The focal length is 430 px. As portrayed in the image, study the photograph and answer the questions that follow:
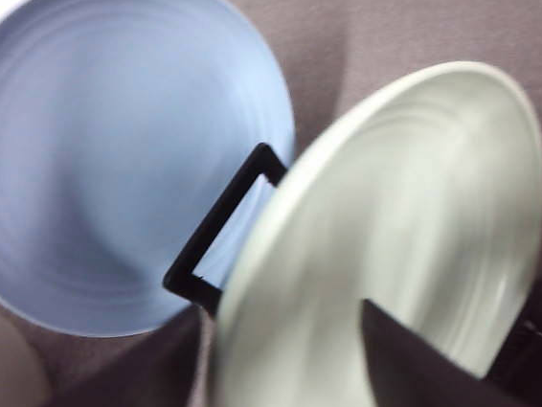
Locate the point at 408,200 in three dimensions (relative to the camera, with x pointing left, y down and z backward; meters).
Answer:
(-0.060, -0.001, -0.187)

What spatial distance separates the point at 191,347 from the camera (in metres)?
0.106

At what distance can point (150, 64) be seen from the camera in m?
0.248

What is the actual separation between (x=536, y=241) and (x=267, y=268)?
0.156 metres

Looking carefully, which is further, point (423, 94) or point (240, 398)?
point (423, 94)

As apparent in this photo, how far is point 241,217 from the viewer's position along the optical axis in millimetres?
303

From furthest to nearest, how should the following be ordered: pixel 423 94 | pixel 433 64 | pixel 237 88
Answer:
pixel 433 64 > pixel 237 88 > pixel 423 94

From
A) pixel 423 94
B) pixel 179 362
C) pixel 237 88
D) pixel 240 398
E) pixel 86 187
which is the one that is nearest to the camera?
pixel 179 362

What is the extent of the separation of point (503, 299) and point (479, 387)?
15.1 cm

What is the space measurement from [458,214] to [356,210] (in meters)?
0.068

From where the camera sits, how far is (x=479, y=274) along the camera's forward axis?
0.702 feet

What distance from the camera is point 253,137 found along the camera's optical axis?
0.956ft

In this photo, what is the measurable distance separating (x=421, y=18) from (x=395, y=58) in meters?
0.043

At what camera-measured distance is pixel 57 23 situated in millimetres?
206

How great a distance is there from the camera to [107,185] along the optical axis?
25.3 centimetres

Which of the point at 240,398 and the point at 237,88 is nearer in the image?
the point at 240,398

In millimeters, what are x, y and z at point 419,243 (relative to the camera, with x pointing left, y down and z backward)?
(-69, 19, -200)

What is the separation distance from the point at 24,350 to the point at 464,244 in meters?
0.301

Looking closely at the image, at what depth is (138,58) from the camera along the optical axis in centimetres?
24.2

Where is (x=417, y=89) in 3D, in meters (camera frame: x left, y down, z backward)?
(-0.050, -0.038, -0.146)

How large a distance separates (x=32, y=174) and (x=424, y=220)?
0.635 ft

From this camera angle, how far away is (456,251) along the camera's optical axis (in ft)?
0.688

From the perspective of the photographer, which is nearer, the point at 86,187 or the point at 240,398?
the point at 240,398
